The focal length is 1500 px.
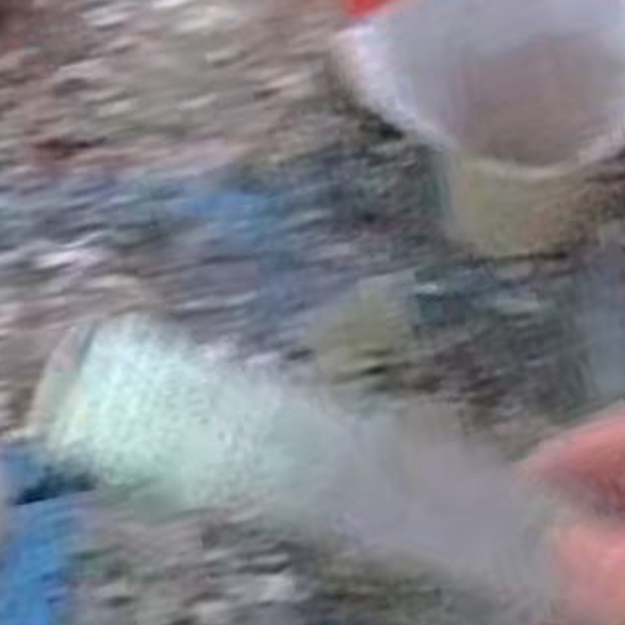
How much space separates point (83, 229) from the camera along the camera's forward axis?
0.693 metres

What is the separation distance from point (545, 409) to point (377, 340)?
0.078 metres

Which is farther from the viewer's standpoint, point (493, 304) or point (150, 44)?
point (150, 44)

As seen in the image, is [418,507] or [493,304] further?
[493,304]

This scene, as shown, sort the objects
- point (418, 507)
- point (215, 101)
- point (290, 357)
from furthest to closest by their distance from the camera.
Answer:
point (215, 101), point (290, 357), point (418, 507)

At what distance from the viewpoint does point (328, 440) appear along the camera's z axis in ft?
1.136

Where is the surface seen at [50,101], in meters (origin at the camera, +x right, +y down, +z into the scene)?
(-0.122, -0.099, 0.731)

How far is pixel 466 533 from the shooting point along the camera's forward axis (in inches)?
13.73

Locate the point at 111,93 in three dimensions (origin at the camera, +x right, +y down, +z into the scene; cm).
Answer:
(-9.4, -10.3, 73.1)

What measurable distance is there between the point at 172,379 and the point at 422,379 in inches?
11.96

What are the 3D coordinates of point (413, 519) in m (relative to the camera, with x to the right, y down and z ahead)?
(0.023, 0.048, 0.348)

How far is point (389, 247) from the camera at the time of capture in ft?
2.191

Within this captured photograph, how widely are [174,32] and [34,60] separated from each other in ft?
0.222

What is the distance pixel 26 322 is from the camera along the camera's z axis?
2.203ft

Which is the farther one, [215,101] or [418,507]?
[215,101]

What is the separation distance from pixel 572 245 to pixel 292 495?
1.125 feet

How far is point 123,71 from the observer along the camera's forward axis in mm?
737

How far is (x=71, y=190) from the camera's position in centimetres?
70.4

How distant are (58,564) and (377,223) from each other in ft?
0.660

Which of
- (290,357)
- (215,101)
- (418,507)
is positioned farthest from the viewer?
(215,101)

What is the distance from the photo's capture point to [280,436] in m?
0.345

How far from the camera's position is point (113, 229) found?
0.692 m

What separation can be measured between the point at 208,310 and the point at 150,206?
0.064m
